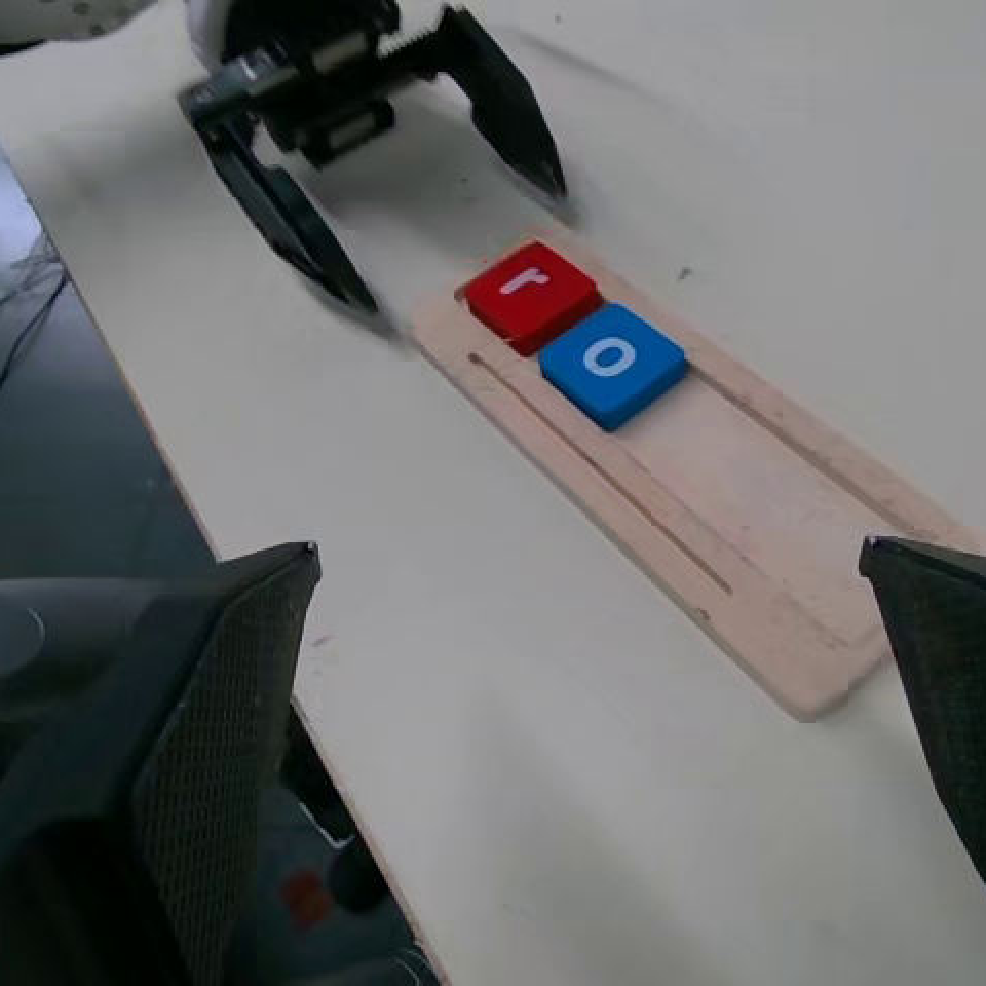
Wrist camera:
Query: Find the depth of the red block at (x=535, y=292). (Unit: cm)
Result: around 25.3 cm
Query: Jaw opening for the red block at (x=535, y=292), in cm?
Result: around 3.3 cm
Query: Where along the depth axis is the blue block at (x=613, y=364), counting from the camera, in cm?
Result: around 23.3 cm
